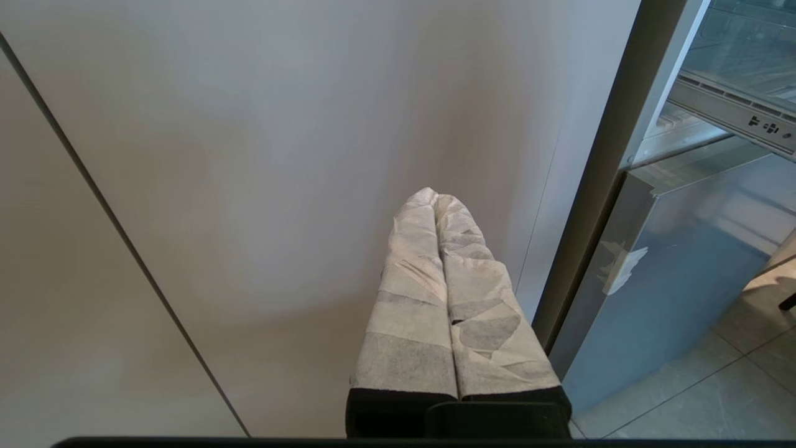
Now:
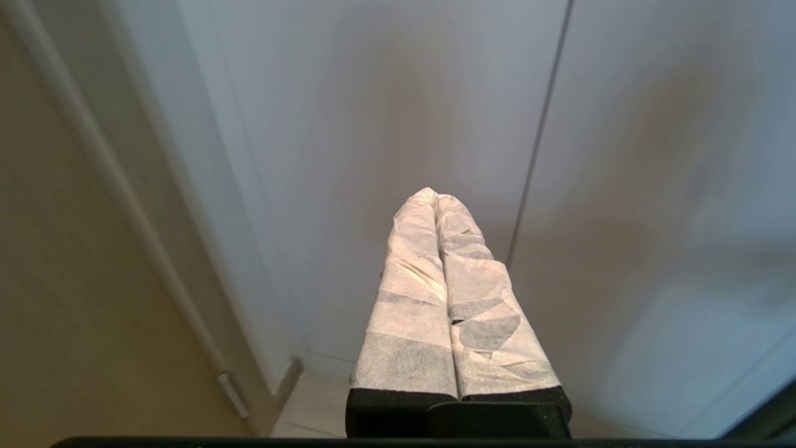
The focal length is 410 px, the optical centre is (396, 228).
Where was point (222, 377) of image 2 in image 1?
out of view
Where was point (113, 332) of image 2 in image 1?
out of view
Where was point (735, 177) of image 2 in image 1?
[535, 184]
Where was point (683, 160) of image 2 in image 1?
[483, 179]
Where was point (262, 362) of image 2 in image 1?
out of view
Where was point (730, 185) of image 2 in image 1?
[533, 192]
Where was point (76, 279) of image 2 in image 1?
out of view
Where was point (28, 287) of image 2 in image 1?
out of view
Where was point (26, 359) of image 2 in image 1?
out of view
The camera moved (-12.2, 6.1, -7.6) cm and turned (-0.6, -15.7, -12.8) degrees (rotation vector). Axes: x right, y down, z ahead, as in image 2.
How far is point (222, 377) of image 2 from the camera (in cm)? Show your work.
Match in image 1: out of view, so can't triangulate
Estimated depth: about 77.4 cm
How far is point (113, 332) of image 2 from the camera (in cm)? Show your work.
Match in image 1: out of view, so can't triangulate
Estimated depth: about 52.3 cm
